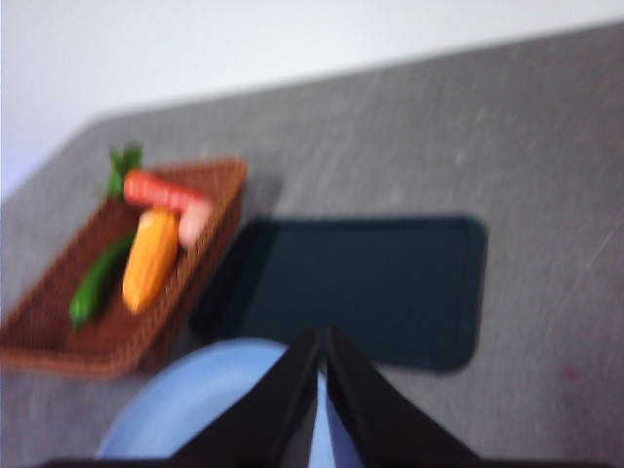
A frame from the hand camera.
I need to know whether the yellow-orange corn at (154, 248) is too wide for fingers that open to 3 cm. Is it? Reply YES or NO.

YES

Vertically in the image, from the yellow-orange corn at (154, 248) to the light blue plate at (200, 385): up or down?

Down

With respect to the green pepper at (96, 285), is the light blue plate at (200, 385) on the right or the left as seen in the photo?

Right

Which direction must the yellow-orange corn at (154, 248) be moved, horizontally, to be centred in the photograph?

Right

